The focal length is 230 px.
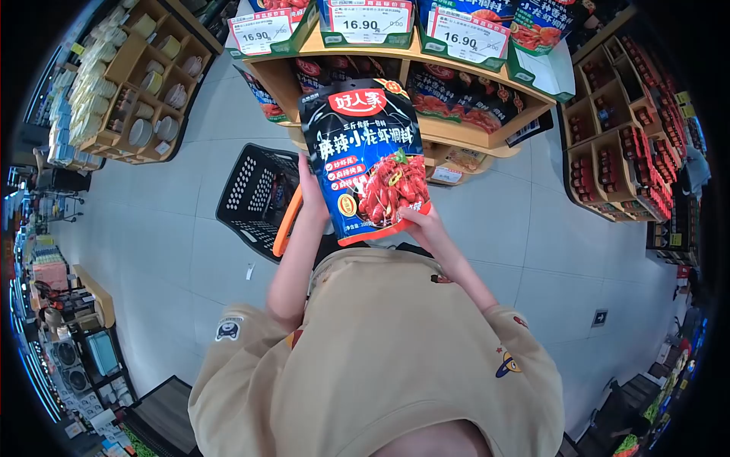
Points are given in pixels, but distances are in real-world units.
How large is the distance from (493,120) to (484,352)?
2.286 feet

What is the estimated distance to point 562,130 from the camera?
4.156 ft

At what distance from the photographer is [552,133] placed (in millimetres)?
1287

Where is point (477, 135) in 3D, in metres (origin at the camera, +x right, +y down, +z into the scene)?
(0.414, -0.364, 0.702)

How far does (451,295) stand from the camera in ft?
1.034

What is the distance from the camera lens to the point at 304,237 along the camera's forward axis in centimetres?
37.5

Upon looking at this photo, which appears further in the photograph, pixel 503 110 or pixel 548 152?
pixel 548 152

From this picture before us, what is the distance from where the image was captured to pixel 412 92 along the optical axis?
631mm

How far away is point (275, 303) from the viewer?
1.185 ft

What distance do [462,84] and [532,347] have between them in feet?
2.062

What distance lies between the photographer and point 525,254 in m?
1.396

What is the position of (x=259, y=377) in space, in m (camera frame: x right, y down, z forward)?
(-0.094, 0.128, 0.171)

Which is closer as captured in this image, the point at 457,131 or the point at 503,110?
the point at 503,110

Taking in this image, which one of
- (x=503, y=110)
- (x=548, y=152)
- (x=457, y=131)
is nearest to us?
(x=503, y=110)

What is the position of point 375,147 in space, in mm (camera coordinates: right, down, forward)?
(20, -129, 320)

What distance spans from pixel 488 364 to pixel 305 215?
336mm

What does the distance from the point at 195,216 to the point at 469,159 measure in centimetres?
192.5

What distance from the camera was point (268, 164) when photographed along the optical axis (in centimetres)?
115.6

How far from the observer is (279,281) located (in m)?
0.368

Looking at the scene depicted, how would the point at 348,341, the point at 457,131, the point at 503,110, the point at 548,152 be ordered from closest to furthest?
the point at 348,341 → the point at 503,110 → the point at 457,131 → the point at 548,152

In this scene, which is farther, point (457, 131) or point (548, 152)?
point (548, 152)

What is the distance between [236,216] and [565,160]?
7.900 feet

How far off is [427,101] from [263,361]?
2.476 ft
